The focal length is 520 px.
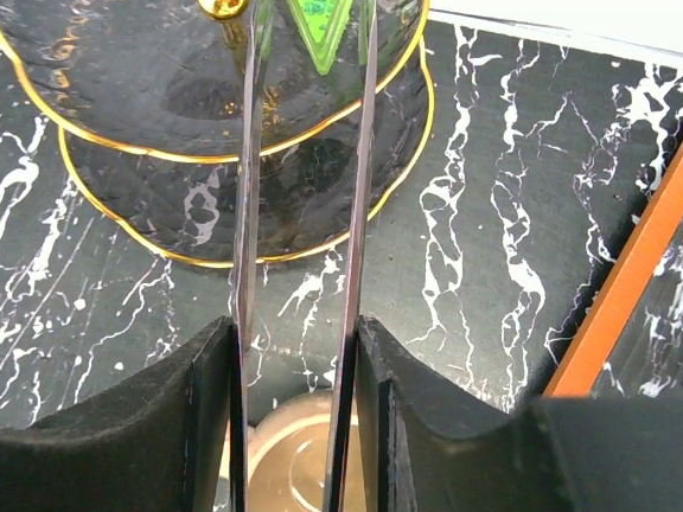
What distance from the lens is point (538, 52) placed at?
376 millimetres

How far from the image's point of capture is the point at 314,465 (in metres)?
0.298

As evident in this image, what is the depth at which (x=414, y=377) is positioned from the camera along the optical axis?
0.096 m

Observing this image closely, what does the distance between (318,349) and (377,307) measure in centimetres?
4.6

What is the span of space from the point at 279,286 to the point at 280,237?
0.031m

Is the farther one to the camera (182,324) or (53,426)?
(182,324)

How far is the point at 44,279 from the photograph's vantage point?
328 millimetres

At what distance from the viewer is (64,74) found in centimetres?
21.6

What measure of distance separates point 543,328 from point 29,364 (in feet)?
1.081

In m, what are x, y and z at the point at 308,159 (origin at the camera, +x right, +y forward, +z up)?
(-0.022, 0.343, 0.064)

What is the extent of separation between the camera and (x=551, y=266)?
34.2cm

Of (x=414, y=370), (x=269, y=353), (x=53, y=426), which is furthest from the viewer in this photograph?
(x=269, y=353)

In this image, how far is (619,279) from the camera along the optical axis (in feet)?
1.039

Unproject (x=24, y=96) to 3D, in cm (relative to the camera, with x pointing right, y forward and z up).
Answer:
(-22.5, 35.5, 11.3)

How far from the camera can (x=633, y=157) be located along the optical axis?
0.361 metres

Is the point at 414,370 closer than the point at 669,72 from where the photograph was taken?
Yes

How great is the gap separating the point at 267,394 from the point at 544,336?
0.591ft

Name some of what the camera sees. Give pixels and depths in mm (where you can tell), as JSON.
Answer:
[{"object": "green cake slice", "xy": [320, 13]}, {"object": "gold stand", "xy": [123, 71], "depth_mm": 234}]
